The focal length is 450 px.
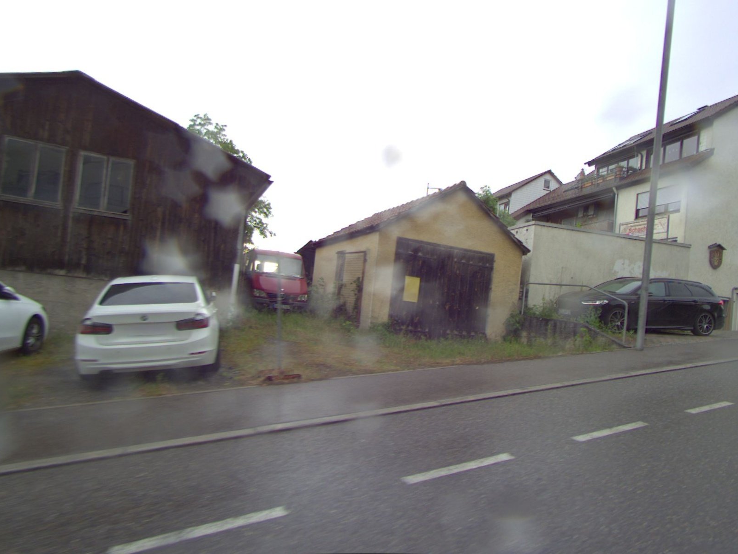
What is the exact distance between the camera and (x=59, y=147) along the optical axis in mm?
9505

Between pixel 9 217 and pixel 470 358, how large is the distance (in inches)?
372

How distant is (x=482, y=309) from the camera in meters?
12.7

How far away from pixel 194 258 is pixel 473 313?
7.36 metres

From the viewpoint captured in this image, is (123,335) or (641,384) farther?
(641,384)

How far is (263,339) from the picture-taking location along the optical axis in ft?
31.5

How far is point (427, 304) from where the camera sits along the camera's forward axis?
1208 centimetres

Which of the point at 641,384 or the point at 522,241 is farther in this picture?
the point at 522,241

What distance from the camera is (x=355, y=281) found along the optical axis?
479 inches

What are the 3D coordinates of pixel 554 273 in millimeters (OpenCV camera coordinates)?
(5573, -83, 13605)

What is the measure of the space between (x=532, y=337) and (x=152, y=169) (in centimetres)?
1021

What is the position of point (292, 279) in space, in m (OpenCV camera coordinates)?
(-2.41, 0.08, 14.35)

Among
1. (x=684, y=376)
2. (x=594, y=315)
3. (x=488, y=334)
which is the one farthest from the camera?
(x=488, y=334)

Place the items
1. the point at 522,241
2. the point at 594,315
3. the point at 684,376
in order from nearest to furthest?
the point at 684,376 < the point at 594,315 < the point at 522,241

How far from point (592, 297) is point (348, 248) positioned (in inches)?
261

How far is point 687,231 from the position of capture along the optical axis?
872 inches

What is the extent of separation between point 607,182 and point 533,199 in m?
9.32

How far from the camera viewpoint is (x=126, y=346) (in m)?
5.63

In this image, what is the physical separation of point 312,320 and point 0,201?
23.4 feet

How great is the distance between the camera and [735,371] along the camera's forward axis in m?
7.64

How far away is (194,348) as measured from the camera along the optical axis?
5940 mm

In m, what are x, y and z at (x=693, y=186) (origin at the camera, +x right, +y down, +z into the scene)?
(15.96, -4.26, 22.29)

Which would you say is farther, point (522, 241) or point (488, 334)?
point (522, 241)
